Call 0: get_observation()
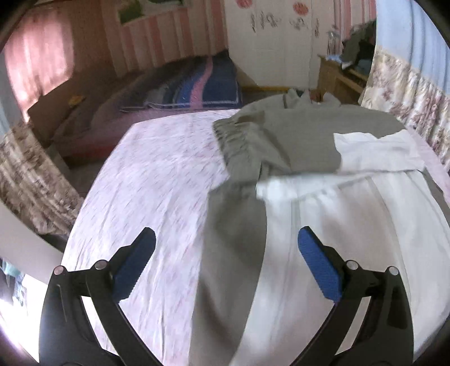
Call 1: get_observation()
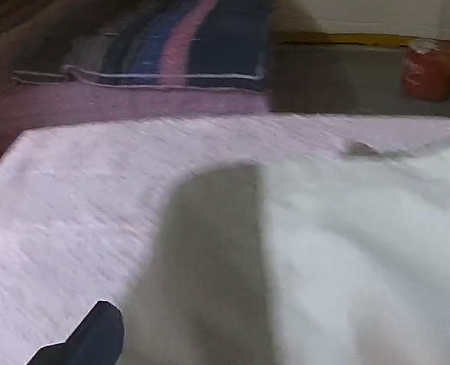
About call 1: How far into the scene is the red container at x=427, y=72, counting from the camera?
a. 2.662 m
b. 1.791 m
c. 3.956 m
b
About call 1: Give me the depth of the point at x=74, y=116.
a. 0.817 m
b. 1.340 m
b
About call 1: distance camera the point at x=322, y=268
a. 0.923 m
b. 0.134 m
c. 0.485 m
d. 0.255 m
d
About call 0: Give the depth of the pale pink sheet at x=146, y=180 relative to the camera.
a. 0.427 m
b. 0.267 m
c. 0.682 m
b
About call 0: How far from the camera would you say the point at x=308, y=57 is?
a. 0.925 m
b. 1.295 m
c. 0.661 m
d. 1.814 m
d
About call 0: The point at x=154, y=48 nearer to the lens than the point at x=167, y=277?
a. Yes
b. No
b
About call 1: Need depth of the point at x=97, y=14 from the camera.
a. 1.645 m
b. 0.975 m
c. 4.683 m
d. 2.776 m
a
